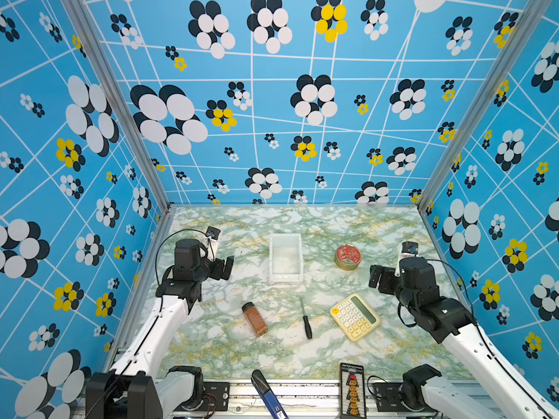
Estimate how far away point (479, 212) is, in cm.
92.0
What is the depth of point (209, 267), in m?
0.731
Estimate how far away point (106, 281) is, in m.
0.878
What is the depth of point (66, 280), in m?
0.700
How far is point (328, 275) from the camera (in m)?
1.011
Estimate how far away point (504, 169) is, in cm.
81.7
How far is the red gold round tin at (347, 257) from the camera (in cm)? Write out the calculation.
True size ≈ 11.0 cm
Endpoints: (337, 267), (357, 247)
Size in the image = √((357 − 337)² + (267 − 247)²) = 28 px
Focal length ≈ 270 px
Distance = focal length × true size ÷ size in the image = 270 × 11.0 ÷ 28 = 106.1 cm
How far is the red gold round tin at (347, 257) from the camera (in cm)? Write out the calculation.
True size ≈ 10.0 cm
Endpoints: (337, 247), (357, 267)
Size in the image = √((357 − 337)² + (267 − 247)²) = 28 px
Distance = focal length × true size ÷ size in the image = 270 × 10.0 ÷ 28 = 96.4 cm
